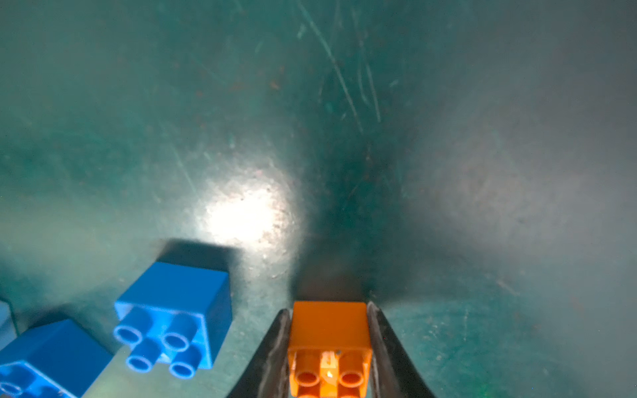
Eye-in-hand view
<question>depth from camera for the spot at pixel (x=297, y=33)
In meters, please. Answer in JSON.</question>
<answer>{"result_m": 0.061}</answer>
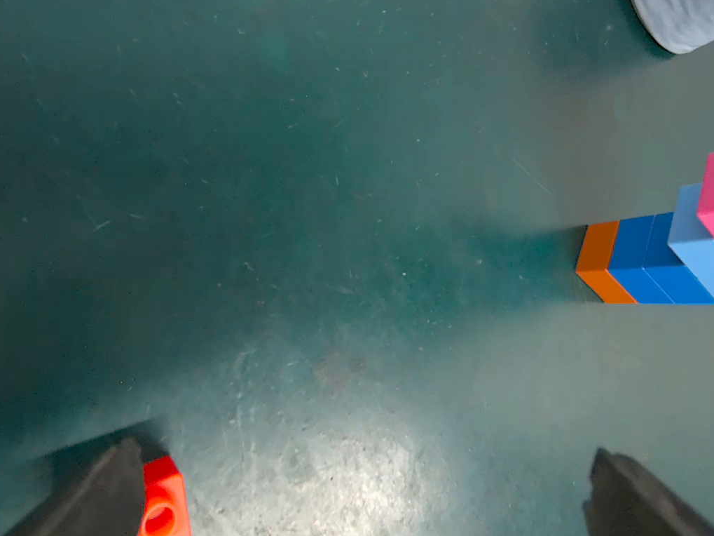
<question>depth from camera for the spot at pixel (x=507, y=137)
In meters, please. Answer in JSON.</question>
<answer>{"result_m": 0.238}</answer>
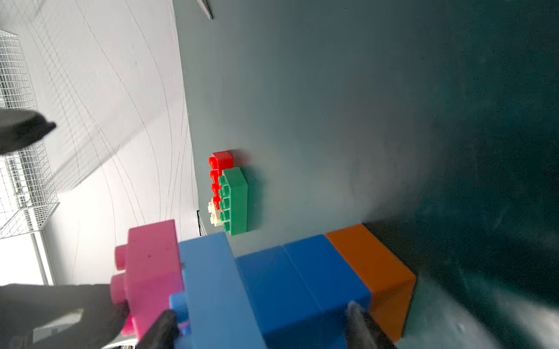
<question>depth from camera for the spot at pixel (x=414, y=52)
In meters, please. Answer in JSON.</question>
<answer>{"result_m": 0.097}</answer>
